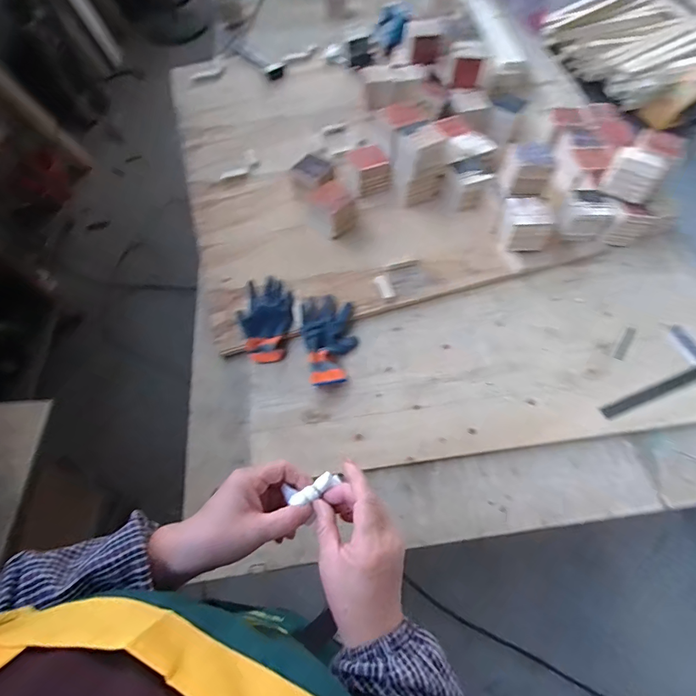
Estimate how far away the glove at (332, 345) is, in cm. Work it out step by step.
Edges: (324, 295), (337, 384)
Real size: about 17.8 cm
Size in pixels = sqrt((337 - 324)^2 + (384 - 295)^2) = 90 px
Focal length: about 400 px
Distance = focal length * real size / size in pixels = 400 * 17.8 / 90 = 79.1 cm
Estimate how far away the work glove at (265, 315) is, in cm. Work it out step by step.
Edges: (269, 276), (266, 363)
Real size: about 17.1 cm
Size in pixels = sqrt((269 - 266)^2 + (363 - 276)^2) = 87 px
Distance = focal length * real size / size in pixels = 400 * 17.1 / 87 = 78.6 cm
